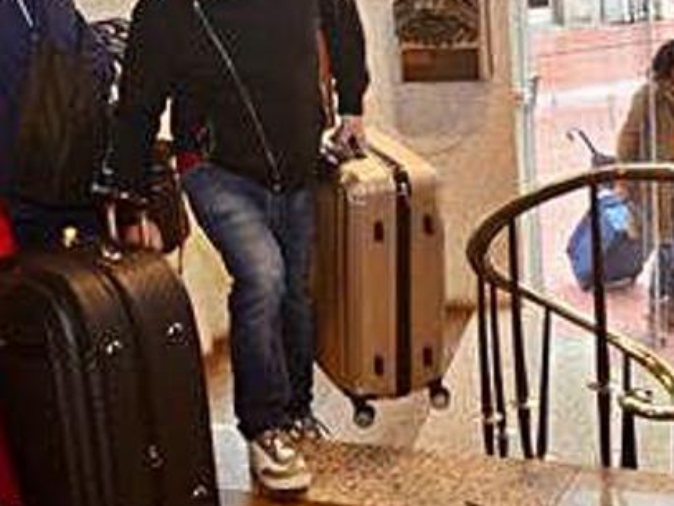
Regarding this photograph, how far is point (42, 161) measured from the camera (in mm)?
2822

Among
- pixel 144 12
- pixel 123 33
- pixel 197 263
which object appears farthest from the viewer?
pixel 197 263

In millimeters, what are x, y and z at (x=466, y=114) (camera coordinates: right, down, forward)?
(542, -576, 5952)

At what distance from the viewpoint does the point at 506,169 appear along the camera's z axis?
19.6 ft

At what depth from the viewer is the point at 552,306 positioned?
407 cm

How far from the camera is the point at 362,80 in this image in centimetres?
321

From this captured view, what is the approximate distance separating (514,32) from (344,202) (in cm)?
289

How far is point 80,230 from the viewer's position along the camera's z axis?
287cm

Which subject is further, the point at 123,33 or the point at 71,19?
the point at 123,33

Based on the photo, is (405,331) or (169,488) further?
(405,331)

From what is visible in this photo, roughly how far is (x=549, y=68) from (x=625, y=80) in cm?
37

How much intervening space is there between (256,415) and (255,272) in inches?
12.8

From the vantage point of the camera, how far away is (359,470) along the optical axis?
10.5 feet

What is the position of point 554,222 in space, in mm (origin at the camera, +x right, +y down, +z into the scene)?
(1017, -143, 6677)

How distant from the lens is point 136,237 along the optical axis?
2.90 meters

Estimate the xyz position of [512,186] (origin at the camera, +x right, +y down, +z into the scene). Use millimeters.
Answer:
(741, -282, 6007)

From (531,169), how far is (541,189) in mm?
2833

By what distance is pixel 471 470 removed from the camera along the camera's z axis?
10.6 feet

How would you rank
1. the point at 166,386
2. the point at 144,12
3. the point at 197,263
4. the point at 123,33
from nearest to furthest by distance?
the point at 166,386 < the point at 144,12 < the point at 123,33 < the point at 197,263

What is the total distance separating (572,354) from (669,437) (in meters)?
0.81

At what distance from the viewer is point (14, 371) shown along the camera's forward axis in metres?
2.42

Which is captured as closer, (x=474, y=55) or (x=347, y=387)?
(x=347, y=387)

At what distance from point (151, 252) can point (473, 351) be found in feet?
11.9
